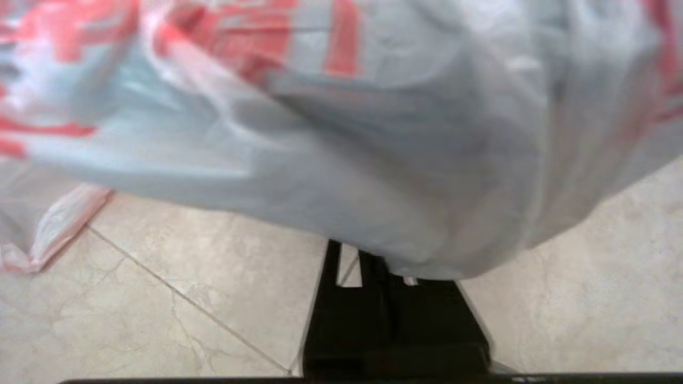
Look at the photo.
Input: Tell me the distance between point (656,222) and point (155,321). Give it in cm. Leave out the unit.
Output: 42.7
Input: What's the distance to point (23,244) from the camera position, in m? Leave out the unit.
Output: 0.318
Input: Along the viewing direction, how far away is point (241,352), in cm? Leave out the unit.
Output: 29.5
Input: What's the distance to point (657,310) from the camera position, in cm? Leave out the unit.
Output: 25.4
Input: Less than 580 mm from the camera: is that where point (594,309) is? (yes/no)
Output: yes
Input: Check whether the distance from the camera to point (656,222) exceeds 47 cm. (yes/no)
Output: no
